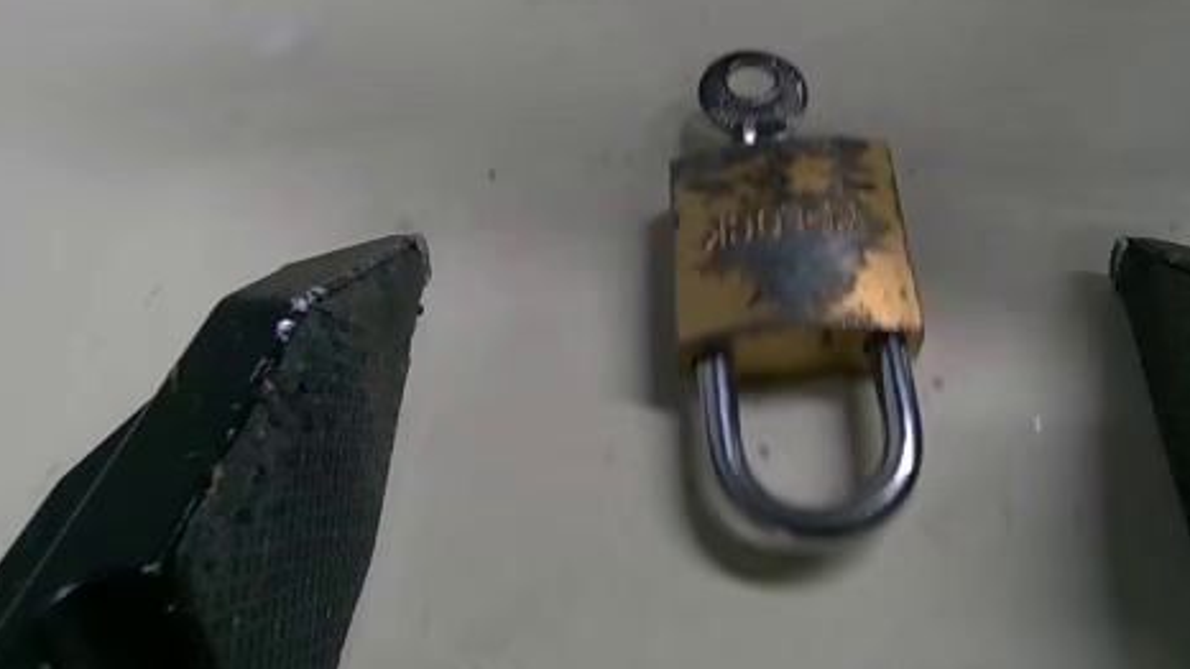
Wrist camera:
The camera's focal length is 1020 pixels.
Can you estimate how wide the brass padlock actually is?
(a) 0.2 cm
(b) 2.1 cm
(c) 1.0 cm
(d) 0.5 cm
(b)
